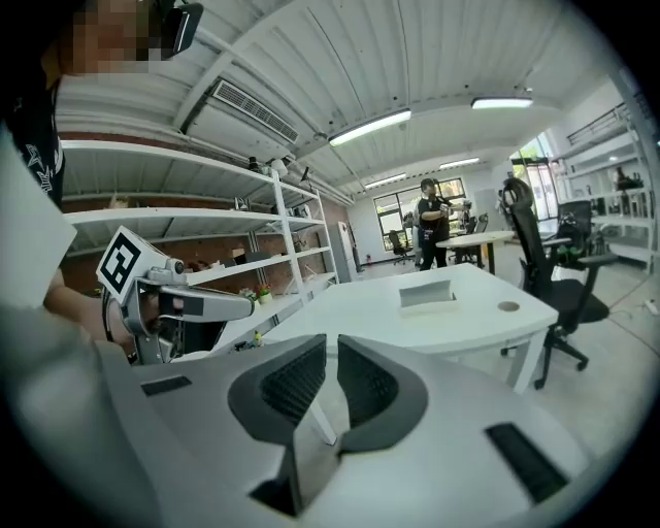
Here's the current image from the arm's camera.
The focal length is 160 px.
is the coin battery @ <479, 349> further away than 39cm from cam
I can't see the coin battery here.
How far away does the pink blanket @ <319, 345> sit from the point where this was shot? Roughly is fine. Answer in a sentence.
I can't spot any pink blanket.
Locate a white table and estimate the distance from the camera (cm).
<361, 314>, 52cm
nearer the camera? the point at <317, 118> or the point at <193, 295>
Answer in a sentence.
The point at <193, 295> is closer.
